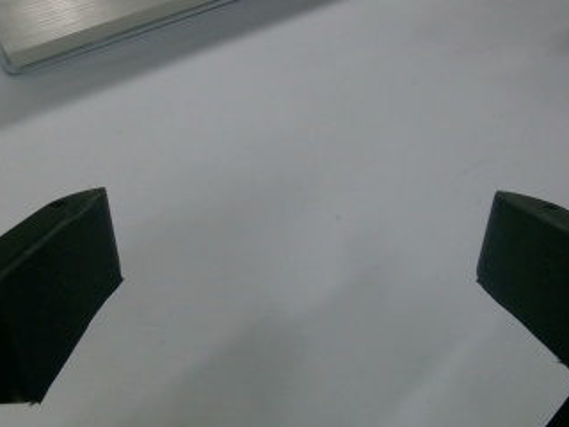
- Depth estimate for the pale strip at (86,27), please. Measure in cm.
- 23.7 cm.
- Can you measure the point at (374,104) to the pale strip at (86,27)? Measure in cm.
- 18.6 cm.
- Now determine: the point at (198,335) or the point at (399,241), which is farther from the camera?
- The point at (399,241).
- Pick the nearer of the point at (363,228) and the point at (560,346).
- The point at (560,346).
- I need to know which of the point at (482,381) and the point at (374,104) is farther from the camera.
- The point at (374,104).
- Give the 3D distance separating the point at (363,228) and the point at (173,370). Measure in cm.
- 9.6 cm.
